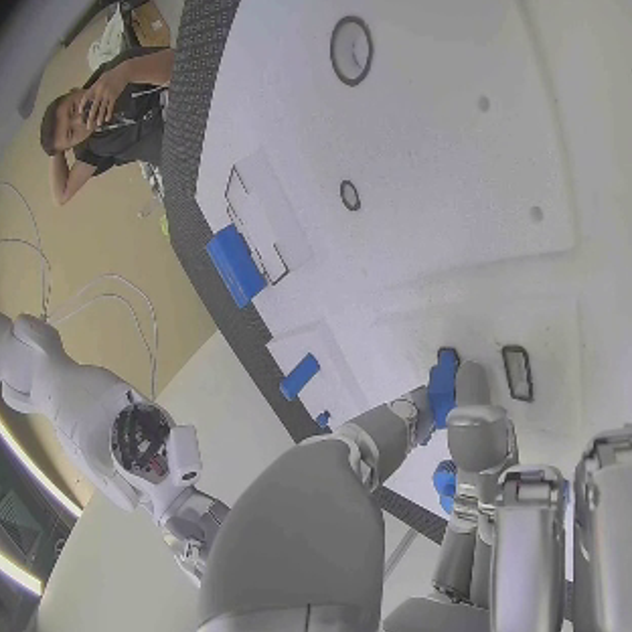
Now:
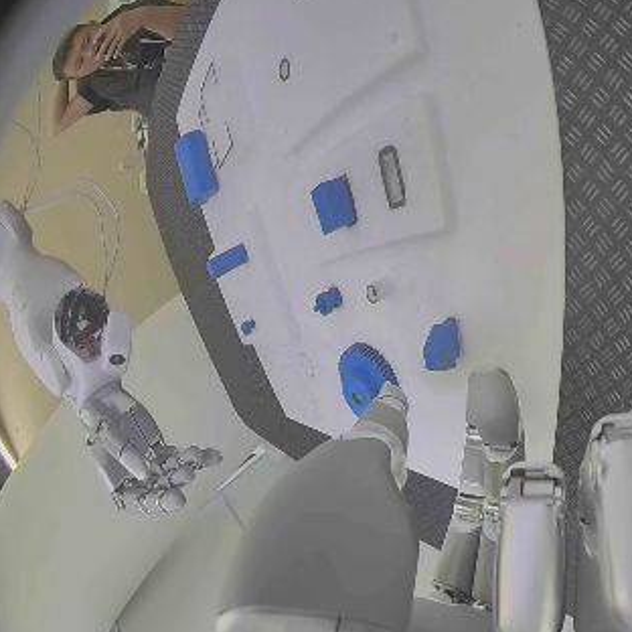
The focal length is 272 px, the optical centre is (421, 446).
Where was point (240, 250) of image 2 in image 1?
[310, 361]
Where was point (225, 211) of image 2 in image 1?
[279, 306]
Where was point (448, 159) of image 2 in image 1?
[587, 370]
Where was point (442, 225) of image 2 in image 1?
[572, 429]
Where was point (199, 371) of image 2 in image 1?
[249, 397]
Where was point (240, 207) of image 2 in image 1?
[299, 310]
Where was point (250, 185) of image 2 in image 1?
[310, 295]
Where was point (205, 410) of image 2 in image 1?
[259, 432]
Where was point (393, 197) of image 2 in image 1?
[519, 390]
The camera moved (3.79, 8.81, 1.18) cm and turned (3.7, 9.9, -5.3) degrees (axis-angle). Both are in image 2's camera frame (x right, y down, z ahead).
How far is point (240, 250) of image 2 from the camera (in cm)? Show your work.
Same point in image 1: (310, 361)
Lens distortion: too large to triangulate
Depth by eye ≈ 19.1 cm
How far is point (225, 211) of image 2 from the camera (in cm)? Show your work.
Same point in image 1: (279, 306)
Lens distortion: too large to triangulate
Depth by eye ≈ 20.2 cm
